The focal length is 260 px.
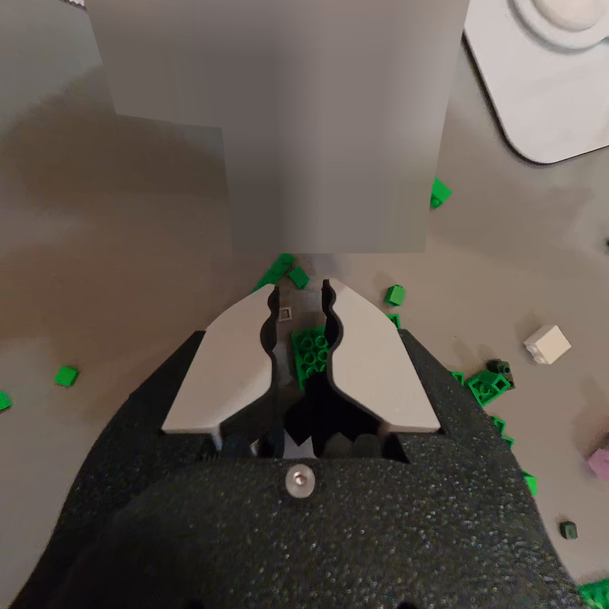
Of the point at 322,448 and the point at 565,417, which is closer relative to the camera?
the point at 322,448

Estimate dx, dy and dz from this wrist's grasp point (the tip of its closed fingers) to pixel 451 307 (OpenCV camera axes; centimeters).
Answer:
(9.5, 1.2, 1.7)

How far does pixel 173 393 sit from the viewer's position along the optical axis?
0.233 feet

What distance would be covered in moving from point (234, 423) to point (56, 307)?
0.14 m

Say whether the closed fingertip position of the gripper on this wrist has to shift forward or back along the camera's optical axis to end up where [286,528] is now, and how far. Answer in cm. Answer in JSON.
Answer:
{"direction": "back", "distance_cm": 10.0}

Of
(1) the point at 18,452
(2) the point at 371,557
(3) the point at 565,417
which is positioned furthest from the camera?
(3) the point at 565,417

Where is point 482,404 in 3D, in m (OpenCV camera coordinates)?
(0.107, 0.060, 0.153)

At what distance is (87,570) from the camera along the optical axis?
0.04 m

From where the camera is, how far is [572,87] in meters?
0.18

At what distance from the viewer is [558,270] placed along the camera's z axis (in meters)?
0.17

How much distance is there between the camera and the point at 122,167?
0.14 metres

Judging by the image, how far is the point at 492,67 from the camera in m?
0.18

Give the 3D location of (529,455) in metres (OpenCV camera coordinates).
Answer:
(0.140, 0.094, 0.159)

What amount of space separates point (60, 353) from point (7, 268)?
52 millimetres

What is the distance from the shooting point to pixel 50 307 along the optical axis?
0.13 m

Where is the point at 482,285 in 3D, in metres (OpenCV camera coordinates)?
(0.115, -0.012, 0.165)

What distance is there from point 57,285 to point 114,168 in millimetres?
71

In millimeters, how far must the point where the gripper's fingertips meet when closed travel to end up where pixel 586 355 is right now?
195

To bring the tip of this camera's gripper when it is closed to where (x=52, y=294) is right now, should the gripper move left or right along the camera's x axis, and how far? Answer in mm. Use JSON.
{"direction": "left", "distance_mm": 131}

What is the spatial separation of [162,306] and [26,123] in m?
0.12

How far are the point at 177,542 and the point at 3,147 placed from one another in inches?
8.27

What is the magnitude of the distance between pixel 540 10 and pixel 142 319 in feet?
1.09

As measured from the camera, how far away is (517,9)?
7.16 inches

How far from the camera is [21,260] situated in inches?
5.27

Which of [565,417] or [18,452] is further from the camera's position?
[565,417]

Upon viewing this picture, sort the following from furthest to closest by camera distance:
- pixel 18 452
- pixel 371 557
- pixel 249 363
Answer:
pixel 18 452
pixel 249 363
pixel 371 557

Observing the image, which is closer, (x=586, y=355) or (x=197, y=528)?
(x=197, y=528)
